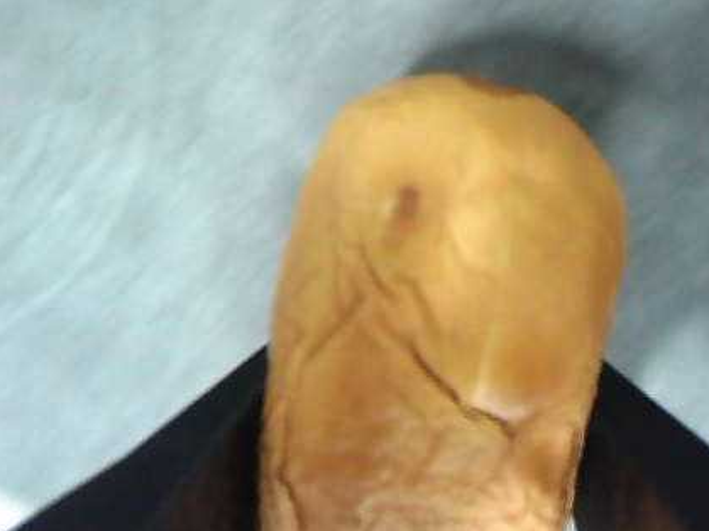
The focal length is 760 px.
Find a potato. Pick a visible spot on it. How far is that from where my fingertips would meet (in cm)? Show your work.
Where the fingertips would meet: pixel (419, 366), depth ≈ 12.3 cm
Potato: pixel (442, 271), depth ≈ 9.1 cm
Forward = object depth − fingertip depth = 9.1 − 12.3 = -3.2 cm
Right of the fingertips ≈ 0.3 cm
Down from the fingertips ≈ -1.9 cm
Distance = √(forward² + right² + down²) = √((-3.2)² + 0.3² + (-1.9)²) = 3.7 cm
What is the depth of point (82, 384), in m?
0.16
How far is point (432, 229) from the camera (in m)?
0.09
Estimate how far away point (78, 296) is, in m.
0.15
